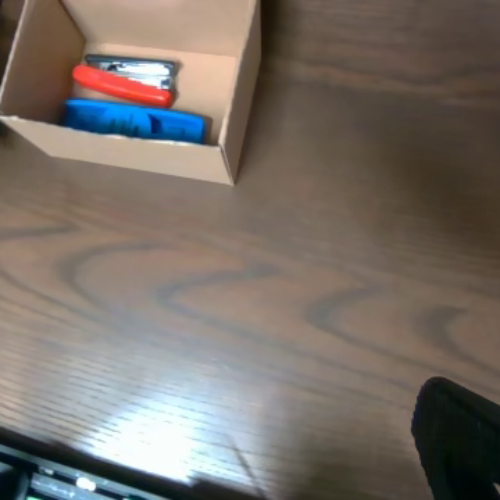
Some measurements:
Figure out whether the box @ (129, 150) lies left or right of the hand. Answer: left
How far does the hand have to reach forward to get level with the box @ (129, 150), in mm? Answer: around 300 millimetres
